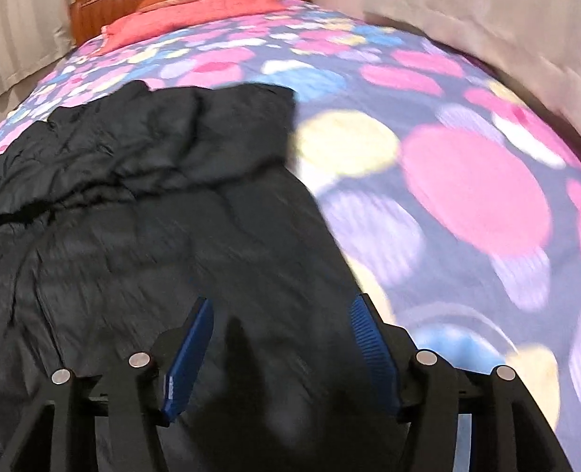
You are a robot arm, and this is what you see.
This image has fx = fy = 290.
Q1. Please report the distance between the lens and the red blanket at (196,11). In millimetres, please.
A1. It's 938 mm away.

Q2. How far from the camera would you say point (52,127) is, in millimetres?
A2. I'd estimate 314 mm.

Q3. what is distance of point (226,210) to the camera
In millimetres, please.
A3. Looks like 190 mm.

